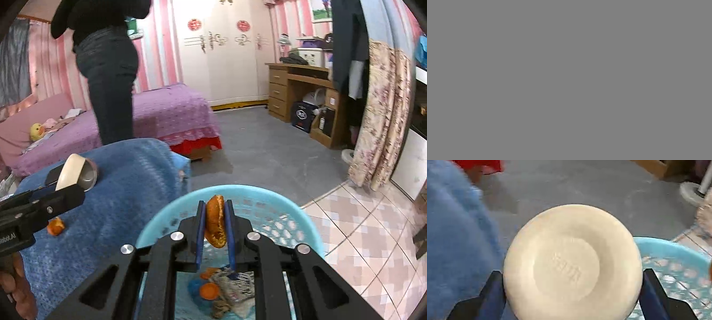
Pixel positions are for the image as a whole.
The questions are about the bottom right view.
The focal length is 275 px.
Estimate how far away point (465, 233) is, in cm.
30.0
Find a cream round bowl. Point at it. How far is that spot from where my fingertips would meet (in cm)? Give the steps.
Where the fingertips would meet: at (570, 280), depth ~ 13.1 cm
Cream round bowl: at (573, 272), depth ~ 10.3 cm
Forward = object depth - fingertip depth = 10.3 - 13.1 = -2.8 cm
Right of the fingertips ~ 0.1 cm
Down from the fingertips ~ -1.0 cm
Distance = sqrt(forward**2 + right**2 + down**2) = sqrt((-2.8)**2 + 0.1**2 + (-1.0)**2) = 3.0 cm
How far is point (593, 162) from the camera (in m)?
1.694
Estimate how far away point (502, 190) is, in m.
1.252
